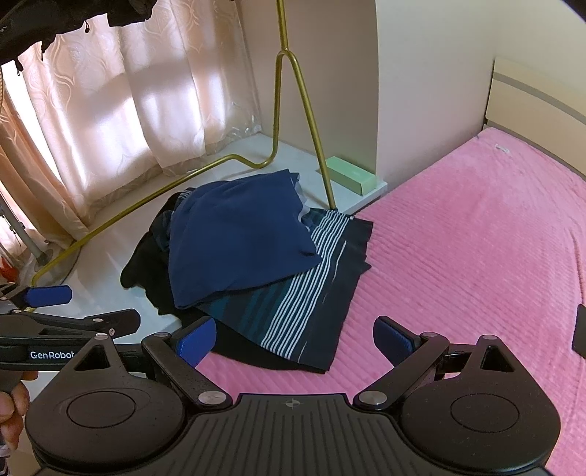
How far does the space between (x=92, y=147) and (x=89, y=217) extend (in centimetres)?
26.5

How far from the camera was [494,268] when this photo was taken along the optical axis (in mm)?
545

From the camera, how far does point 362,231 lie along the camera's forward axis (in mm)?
671

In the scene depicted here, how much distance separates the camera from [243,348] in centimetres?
49.6

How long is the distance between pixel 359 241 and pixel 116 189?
0.929 metres

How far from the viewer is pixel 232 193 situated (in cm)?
59.6

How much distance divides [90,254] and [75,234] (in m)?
0.089

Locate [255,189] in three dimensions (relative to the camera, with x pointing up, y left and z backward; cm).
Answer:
(13.7, 8.9, -57.7)

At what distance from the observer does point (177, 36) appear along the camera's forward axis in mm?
668

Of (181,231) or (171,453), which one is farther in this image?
(181,231)

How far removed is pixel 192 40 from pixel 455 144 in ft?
3.915

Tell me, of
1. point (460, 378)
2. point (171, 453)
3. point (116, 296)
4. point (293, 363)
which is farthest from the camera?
point (116, 296)

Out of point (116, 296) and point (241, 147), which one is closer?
point (116, 296)

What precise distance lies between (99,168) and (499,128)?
1.972m

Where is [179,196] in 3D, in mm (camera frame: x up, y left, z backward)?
(168, 350, -755)

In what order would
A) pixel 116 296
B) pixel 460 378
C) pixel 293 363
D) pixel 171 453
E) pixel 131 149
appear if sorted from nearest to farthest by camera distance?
pixel 171 453 → pixel 460 378 → pixel 293 363 → pixel 116 296 → pixel 131 149

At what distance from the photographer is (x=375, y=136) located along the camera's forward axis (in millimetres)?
702

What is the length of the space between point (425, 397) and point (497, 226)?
2.643 ft

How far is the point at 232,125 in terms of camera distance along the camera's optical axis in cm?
106.0

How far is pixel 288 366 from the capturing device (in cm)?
47.4

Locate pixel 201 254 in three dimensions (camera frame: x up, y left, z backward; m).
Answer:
(-0.003, 0.185, -0.512)

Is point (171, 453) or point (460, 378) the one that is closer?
point (171, 453)

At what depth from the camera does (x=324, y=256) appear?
1.862 ft
